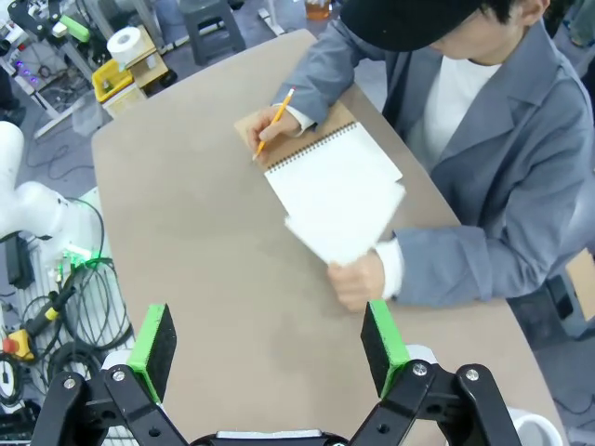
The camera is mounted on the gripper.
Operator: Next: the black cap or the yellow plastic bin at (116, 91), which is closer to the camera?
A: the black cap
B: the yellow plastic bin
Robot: A
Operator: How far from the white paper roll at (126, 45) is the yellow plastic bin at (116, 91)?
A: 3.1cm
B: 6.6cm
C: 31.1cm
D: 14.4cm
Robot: C
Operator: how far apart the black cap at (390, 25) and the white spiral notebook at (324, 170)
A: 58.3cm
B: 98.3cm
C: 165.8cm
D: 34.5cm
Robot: D
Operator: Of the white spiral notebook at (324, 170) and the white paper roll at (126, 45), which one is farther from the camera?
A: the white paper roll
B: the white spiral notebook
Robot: A
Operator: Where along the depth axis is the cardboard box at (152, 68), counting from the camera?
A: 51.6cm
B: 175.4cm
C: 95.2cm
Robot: B
